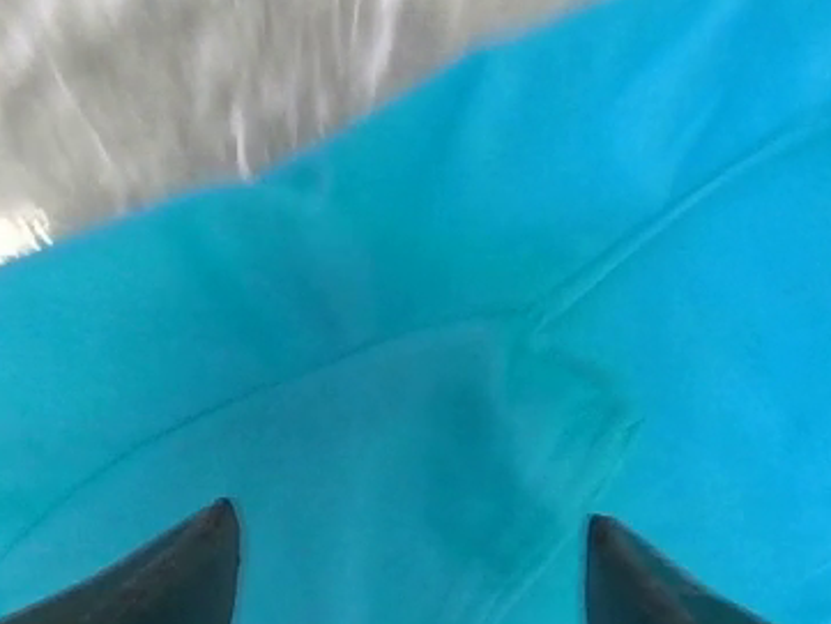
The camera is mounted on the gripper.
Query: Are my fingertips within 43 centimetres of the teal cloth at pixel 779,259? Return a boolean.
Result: True
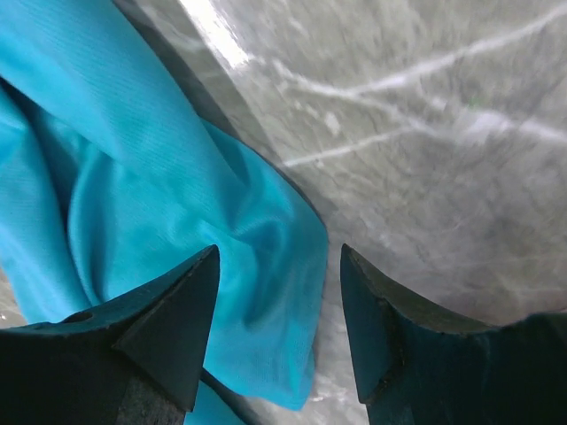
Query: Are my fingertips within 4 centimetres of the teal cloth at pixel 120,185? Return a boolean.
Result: False
